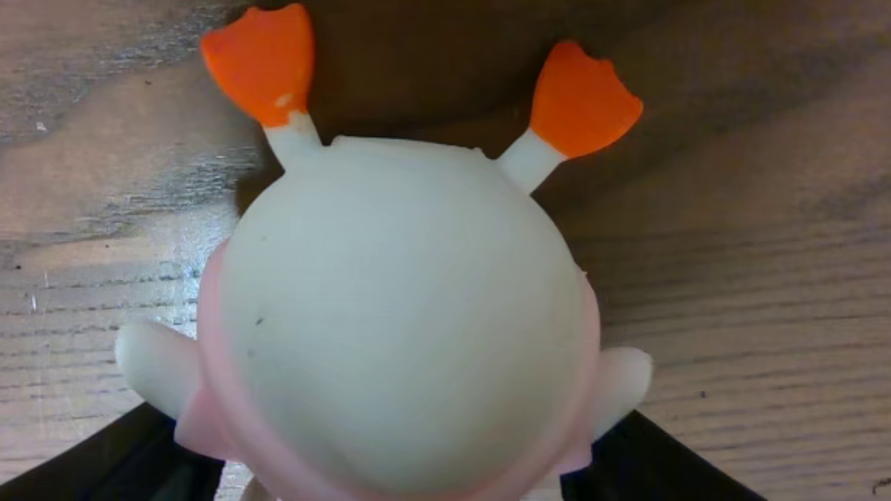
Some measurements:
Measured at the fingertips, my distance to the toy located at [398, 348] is 5 cm.
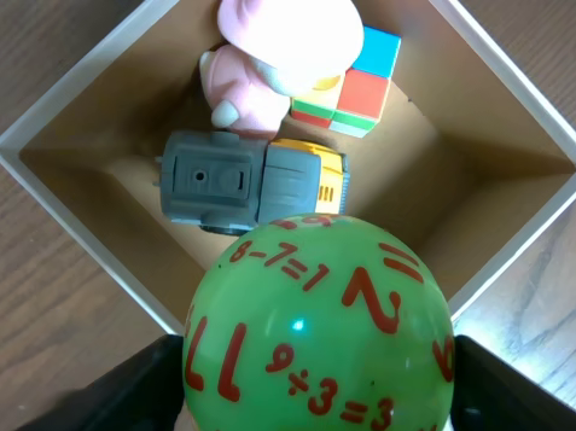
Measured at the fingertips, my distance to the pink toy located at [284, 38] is 13 cm.
